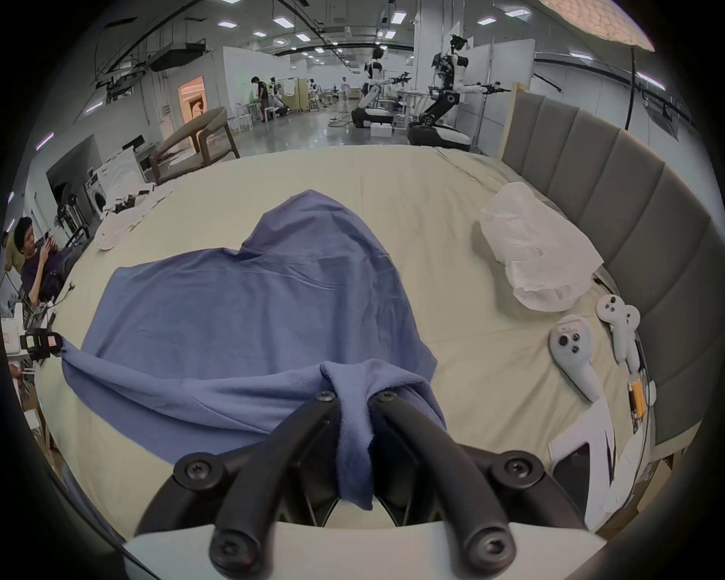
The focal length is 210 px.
Is the camera more than 110 centimetres away from pixel column 227, row 190? Return JSON. -> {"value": false}
Would pixel column 335, row 179 be more than 20 centimetres from the camera in this shot? Return JSON. -> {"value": true}
Tell me how far into the scene pixel column 392, row 322 sits, measured from the camera. Measure in centimetres. Return JSON. -> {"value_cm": 23.8}
Along the viewing direction, how far away is pixel column 344, row 158 (centimetres)? Return JSON. -> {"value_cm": 58.2}
Compared with pixel column 287, row 219, is pixel column 346, row 187 closer to the camera? Return JSON. -> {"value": false}
need distance pixel column 227, row 190 to pixel column 392, row 322
Measure in centimetres. Return JSON. -> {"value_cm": 56.9}
